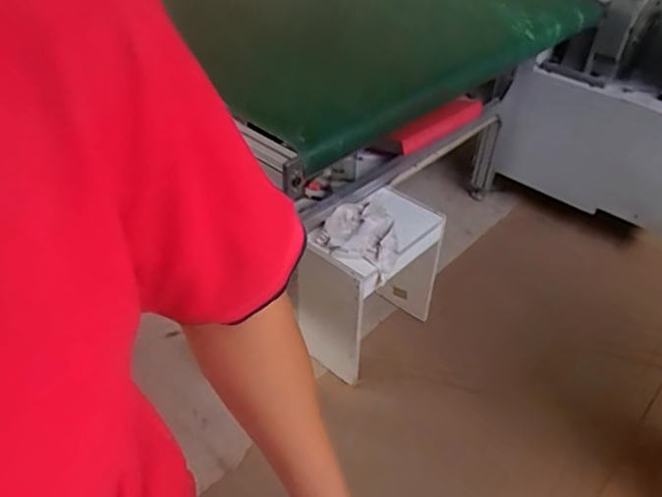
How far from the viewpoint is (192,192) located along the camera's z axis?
28.1 cm

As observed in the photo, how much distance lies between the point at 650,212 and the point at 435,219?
101.8 cm

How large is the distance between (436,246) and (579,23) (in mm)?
824

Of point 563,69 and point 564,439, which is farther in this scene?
point 563,69

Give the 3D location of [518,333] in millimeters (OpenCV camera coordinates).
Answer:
(692, 314, 2065)

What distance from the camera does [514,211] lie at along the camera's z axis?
2.563 meters

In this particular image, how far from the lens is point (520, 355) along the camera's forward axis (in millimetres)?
1979

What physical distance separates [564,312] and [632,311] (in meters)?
0.241

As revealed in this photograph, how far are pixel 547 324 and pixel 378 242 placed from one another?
0.915 metres

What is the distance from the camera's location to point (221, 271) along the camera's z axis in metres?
0.334

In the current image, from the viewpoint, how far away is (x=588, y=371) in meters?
1.921

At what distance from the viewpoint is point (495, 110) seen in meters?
2.335

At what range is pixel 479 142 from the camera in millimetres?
2501

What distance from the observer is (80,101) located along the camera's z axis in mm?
203

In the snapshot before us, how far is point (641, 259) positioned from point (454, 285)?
2.600 ft

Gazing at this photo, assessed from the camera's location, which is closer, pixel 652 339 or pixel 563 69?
pixel 652 339

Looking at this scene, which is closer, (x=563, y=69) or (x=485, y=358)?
(x=485, y=358)

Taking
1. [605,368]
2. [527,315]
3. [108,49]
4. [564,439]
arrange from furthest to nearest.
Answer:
[527,315]
[605,368]
[564,439]
[108,49]

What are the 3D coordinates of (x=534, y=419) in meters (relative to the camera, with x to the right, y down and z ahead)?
(0.630, 0.530, 1.724)

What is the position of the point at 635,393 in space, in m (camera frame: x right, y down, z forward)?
(0.998, 0.474, 1.825)

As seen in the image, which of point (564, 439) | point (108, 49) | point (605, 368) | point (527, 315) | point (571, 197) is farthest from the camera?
point (571, 197)

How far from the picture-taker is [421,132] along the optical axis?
185.1 cm

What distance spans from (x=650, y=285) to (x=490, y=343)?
712mm
